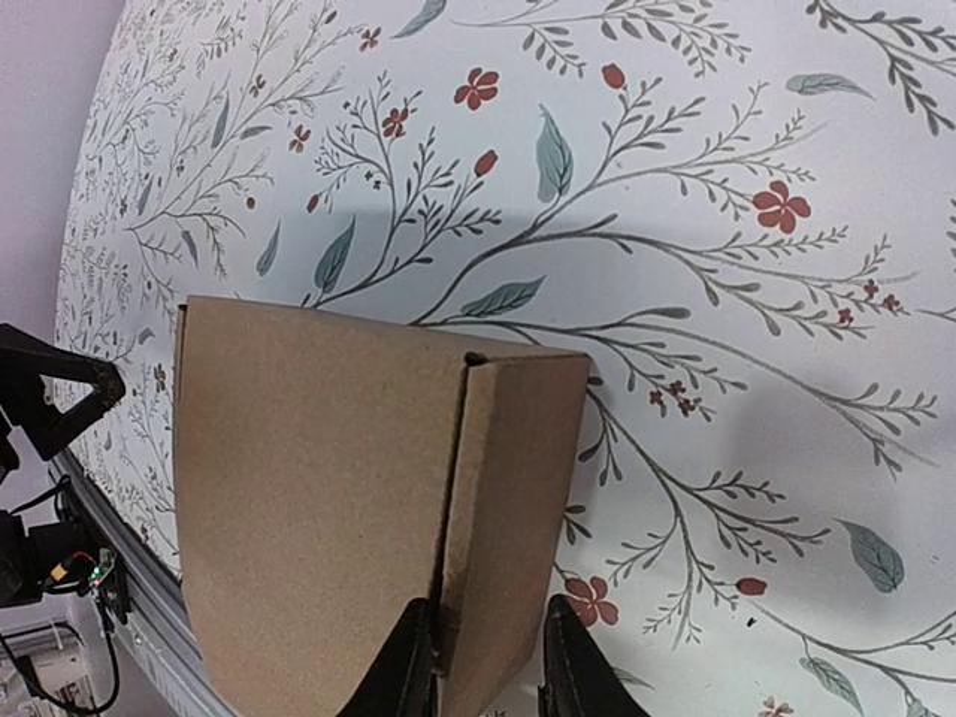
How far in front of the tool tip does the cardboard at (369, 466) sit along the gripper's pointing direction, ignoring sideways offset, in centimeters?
1.8 centimeters
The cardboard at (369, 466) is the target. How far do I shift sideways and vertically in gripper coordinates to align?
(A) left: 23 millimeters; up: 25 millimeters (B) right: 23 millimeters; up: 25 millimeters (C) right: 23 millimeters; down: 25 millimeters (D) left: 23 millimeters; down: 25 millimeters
(A) left: 23 millimeters; up: 25 millimeters
